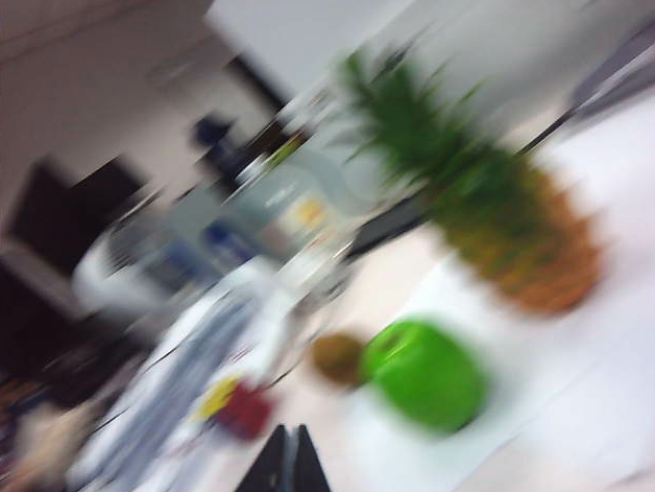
Query: What's the distance to the spot at column 552, row 443 from the camera position, in cm? Use a full sentence.
Result: The depth of the spot at column 552, row 443 is 25.9 cm.
Query: What is the distance between the camera and the spot at column 176, row 115, in cm? Use a full sentence.
Result: The distance from the camera to the spot at column 176, row 115 is 425.9 cm.
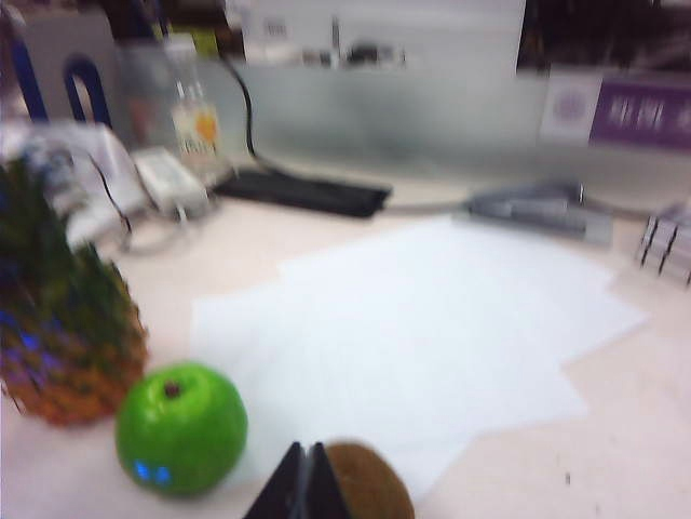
Query: What's the distance to the spot at column 144, row 300 from the camera position, in cm? Use a full sentence.
Result: The depth of the spot at column 144, row 300 is 49.4 cm.
Query: What is the distance between the camera and the spot at column 610, row 457, in cm? Use a full sentence.
Result: The distance from the camera to the spot at column 610, row 457 is 32.8 cm.
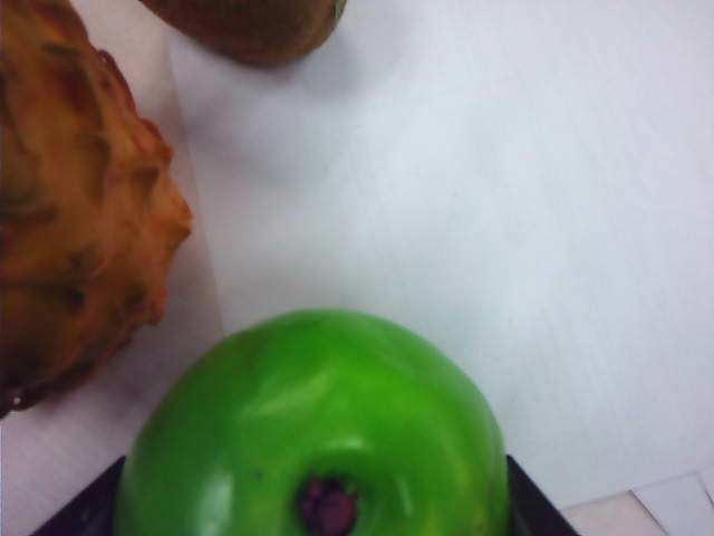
Query: What's the distance to the spot at column 435, row 264 from the camera position, in cm? Use a full sentence.
Result: The depth of the spot at column 435, row 264 is 15.9 cm.
Query: What is the distance between the camera and the spot at column 472, row 366, in cm? Use a full sentence.
Result: The distance from the camera to the spot at column 472, row 366 is 15.2 cm.
